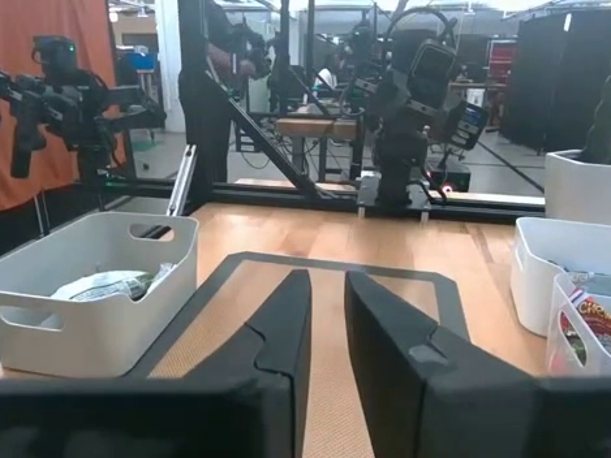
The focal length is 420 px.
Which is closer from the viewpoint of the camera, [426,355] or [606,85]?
[426,355]

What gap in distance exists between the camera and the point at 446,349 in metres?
0.068

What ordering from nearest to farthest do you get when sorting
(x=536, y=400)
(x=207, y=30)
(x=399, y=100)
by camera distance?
1. (x=536, y=400)
2. (x=399, y=100)
3. (x=207, y=30)

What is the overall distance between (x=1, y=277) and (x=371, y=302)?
1.306ft

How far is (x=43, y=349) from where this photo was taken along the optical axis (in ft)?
1.120

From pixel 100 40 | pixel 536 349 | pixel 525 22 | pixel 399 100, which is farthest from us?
pixel 525 22

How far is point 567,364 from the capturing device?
0.330m

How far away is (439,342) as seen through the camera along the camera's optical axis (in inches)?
2.75

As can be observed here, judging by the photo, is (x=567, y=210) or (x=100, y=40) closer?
(x=567, y=210)

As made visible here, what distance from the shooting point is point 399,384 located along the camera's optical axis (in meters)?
0.071

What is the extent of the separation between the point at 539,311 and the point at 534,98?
190.89 inches

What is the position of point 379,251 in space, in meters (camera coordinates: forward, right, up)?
(0.614, 0.106, -0.033)

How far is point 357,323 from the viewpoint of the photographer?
0.306ft

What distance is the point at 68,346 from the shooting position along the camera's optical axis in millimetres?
339

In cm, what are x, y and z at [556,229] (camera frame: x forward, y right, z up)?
(50.2, 29.4, -0.1)

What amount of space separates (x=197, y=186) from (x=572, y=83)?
4.877m

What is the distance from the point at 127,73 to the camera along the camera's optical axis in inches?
146.30

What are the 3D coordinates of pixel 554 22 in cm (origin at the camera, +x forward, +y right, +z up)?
(428.3, 250.9, 208.4)

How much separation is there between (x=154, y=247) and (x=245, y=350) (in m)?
0.469

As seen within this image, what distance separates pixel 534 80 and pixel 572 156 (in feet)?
15.016

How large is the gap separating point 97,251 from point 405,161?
0.510 meters

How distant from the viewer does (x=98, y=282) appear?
448 millimetres
